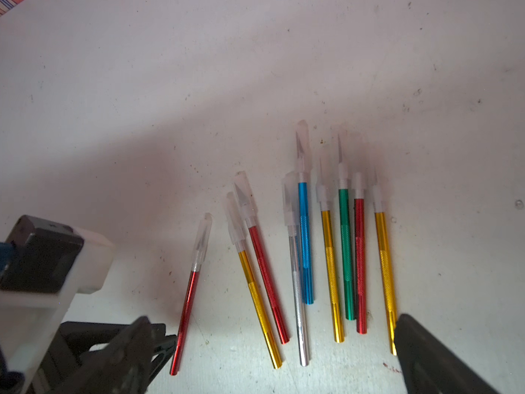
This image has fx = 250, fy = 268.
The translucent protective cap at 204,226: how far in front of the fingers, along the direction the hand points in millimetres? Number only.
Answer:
153
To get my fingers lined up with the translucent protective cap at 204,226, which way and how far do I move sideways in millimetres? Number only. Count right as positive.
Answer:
-76
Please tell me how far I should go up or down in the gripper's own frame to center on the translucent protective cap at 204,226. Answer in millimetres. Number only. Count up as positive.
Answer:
-64
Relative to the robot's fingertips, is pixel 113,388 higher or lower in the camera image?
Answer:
lower
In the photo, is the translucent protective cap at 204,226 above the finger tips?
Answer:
yes
